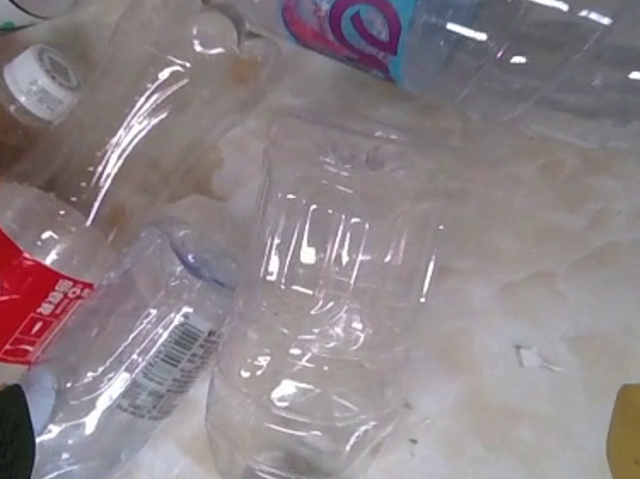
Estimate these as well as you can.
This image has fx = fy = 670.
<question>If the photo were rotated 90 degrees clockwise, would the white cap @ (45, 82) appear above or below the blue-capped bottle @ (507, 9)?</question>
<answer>above</answer>
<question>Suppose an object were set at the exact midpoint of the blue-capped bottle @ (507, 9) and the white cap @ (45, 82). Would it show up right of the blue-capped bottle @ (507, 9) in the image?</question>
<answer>no</answer>
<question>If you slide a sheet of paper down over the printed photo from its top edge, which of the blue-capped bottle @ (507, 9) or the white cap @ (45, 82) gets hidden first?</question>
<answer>the blue-capped bottle</answer>
